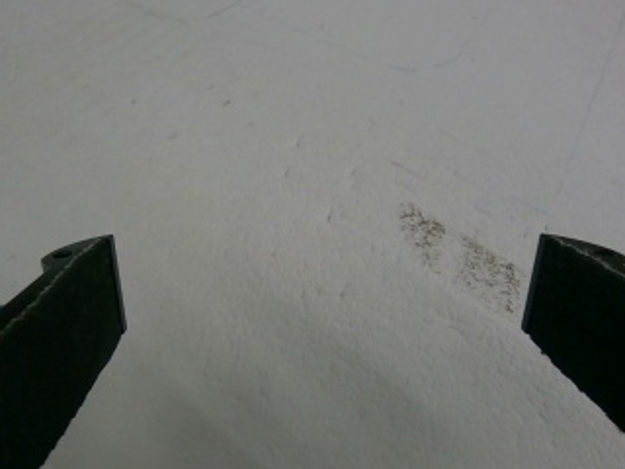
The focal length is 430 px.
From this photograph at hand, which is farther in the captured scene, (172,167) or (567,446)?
(172,167)

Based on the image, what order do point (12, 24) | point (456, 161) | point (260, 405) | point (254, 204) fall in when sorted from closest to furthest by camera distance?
point (260, 405)
point (254, 204)
point (456, 161)
point (12, 24)

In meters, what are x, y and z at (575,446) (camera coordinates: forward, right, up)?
(0.129, 0.075, -0.061)

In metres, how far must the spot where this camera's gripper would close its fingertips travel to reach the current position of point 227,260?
0.049

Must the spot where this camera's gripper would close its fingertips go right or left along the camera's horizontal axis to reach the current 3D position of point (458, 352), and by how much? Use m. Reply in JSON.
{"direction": "right", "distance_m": 0.047}

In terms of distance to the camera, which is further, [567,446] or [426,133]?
[426,133]

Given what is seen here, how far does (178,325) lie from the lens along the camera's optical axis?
0.135m

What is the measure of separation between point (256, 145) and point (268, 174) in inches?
0.72

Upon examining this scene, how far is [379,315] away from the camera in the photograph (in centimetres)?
14.6

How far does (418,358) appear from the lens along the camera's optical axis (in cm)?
13.8

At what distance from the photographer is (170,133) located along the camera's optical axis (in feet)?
0.608

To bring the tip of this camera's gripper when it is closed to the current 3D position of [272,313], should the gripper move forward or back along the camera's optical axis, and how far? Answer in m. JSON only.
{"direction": "forward", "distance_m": 0.029}

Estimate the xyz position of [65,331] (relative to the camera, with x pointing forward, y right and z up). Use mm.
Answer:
(72, -44, -17)

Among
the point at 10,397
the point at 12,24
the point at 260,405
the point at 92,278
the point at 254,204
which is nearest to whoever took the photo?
the point at 10,397

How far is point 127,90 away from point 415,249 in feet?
0.501

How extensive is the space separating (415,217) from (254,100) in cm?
9.5

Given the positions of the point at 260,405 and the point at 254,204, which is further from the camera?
the point at 254,204

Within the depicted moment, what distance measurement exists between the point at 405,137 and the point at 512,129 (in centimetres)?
5.4

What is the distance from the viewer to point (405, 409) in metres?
0.129

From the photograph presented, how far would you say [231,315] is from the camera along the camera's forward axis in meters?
0.139

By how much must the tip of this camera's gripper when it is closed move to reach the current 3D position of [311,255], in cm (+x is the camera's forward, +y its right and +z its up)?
(4.4, 0.0, -0.1)

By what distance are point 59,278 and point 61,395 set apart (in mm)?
20

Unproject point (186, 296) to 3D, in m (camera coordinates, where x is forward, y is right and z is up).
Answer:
(0.141, -0.043, -0.021)

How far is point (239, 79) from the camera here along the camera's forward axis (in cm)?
21.2

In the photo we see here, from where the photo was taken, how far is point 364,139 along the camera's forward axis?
19.5 centimetres

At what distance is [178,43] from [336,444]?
210mm

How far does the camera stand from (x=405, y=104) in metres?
0.213
